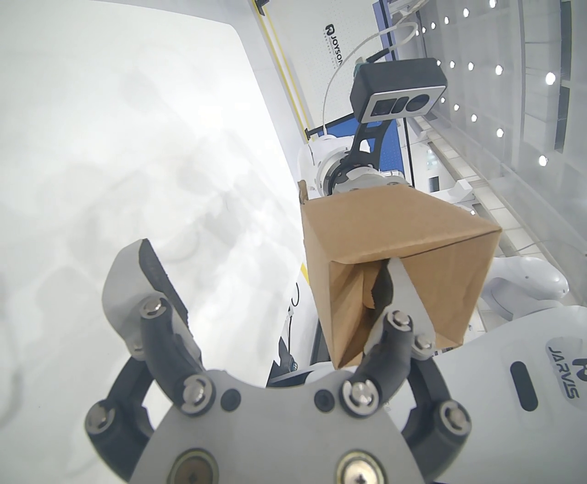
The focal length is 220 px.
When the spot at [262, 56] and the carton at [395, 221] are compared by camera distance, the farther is the spot at [262, 56].
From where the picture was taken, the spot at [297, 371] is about 0.74 metres away.
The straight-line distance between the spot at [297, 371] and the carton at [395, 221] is 0.76 metres.
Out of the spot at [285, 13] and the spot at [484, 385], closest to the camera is the spot at [484, 385].
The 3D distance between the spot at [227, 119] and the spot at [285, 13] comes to 2.80 metres.
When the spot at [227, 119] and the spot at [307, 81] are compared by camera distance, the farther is the spot at [307, 81].
